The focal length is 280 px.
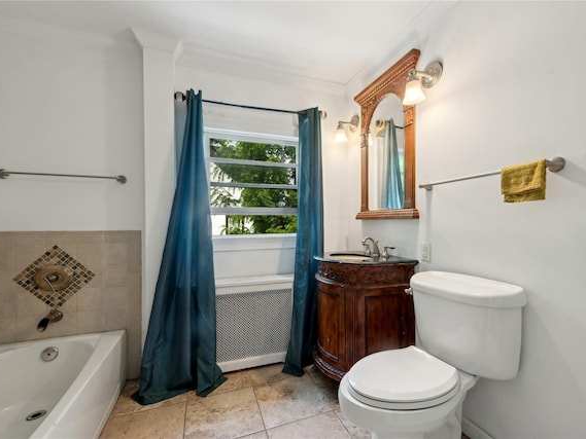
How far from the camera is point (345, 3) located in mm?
1549

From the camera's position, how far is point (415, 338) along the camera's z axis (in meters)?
1.69

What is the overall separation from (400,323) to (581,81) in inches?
54.0

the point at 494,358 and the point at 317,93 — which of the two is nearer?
the point at 494,358

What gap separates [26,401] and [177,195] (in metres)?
1.45

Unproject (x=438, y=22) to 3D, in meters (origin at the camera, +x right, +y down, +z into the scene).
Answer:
(0.83, -1.13, 1.56)

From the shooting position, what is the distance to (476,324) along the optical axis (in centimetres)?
114

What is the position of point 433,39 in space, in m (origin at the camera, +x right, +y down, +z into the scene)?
(0.82, -1.06, 1.60)

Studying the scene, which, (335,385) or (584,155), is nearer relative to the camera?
(584,155)

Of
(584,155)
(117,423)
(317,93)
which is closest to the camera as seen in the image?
(584,155)

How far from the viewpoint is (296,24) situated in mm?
1721

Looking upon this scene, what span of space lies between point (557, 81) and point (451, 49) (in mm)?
610

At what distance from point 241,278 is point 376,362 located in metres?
1.22

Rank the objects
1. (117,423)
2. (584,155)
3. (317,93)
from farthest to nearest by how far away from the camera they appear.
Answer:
(317,93) > (117,423) > (584,155)

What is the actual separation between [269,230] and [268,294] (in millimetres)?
533

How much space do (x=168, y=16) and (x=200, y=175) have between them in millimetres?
959

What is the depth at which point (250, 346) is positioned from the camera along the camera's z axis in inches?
81.9

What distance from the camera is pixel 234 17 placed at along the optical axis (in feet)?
5.51

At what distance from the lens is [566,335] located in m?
1.03

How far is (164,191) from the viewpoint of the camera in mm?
1892

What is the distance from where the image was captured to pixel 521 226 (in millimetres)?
1166

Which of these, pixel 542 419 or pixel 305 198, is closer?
pixel 542 419

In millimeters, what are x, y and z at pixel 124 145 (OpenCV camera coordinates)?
(-1181, -519, 1955)
